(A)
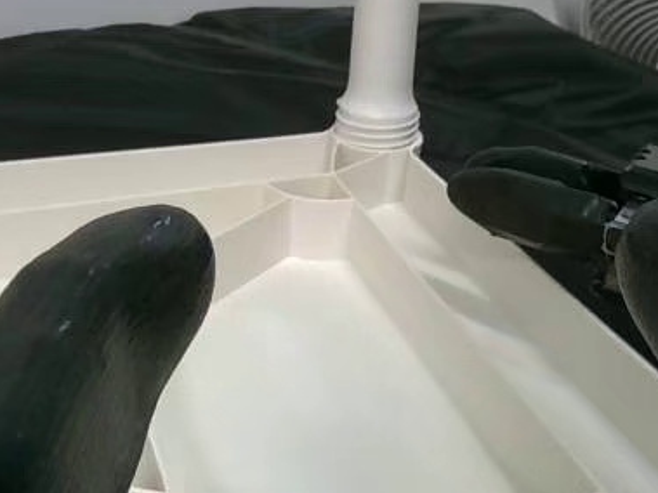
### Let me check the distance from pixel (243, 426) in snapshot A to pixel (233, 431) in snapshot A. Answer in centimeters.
0.4

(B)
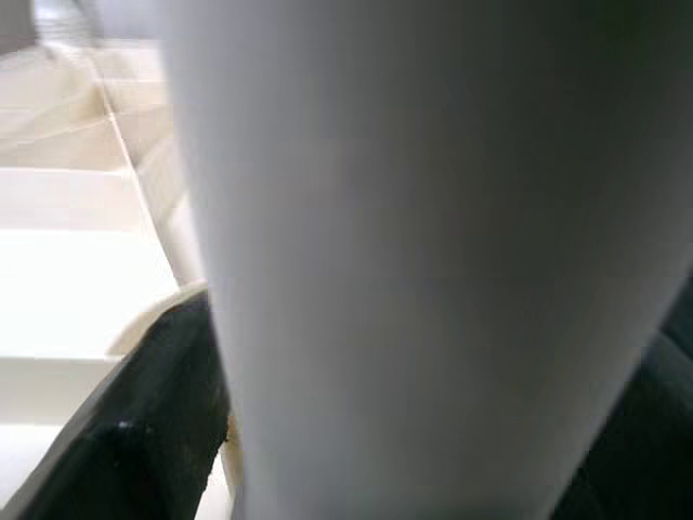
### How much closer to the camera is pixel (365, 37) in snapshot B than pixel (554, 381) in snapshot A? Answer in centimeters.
25.3

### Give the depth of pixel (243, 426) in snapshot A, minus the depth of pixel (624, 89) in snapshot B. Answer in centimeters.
23.0

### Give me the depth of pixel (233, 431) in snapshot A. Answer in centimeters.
26.3

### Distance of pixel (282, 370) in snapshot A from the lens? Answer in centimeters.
29.1

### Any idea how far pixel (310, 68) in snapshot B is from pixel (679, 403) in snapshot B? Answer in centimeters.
6.0

